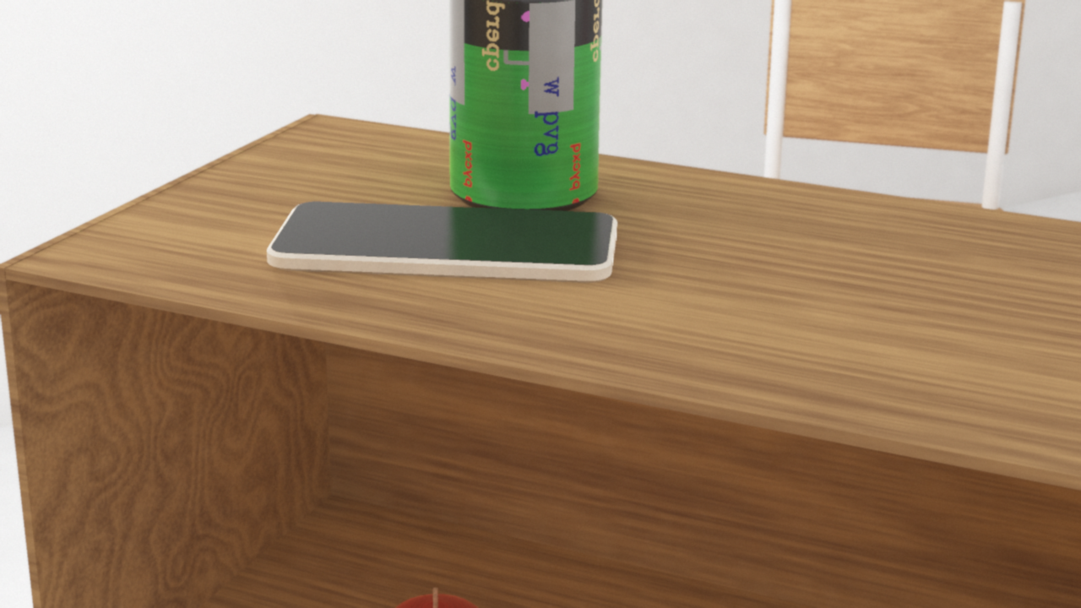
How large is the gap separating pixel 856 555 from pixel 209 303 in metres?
0.406

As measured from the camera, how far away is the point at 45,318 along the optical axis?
828 millimetres

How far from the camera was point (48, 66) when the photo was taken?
3.128m

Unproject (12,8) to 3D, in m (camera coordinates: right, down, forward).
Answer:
(-0.902, -0.504, 3.062)

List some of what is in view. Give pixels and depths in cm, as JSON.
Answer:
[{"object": "phone", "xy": [446, 241], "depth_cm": 81.0}]

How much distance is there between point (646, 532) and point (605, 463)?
0.154 feet

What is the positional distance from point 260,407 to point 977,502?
39.9 cm

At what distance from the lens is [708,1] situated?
3.828 metres

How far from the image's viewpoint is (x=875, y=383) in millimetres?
692

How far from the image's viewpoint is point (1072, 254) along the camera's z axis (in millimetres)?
827

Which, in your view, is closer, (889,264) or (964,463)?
(964,463)

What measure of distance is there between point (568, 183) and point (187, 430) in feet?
0.831

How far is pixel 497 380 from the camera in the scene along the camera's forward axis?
103.6 cm

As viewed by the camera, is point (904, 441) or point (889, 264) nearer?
point (904, 441)

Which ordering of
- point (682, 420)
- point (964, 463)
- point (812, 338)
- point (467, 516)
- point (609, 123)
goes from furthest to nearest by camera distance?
point (609, 123)
point (467, 516)
point (682, 420)
point (812, 338)
point (964, 463)

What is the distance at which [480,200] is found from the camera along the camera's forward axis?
0.868 meters

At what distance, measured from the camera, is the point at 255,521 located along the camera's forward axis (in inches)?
40.79

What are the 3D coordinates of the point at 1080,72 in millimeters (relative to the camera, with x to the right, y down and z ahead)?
(1358, -583, 4506)
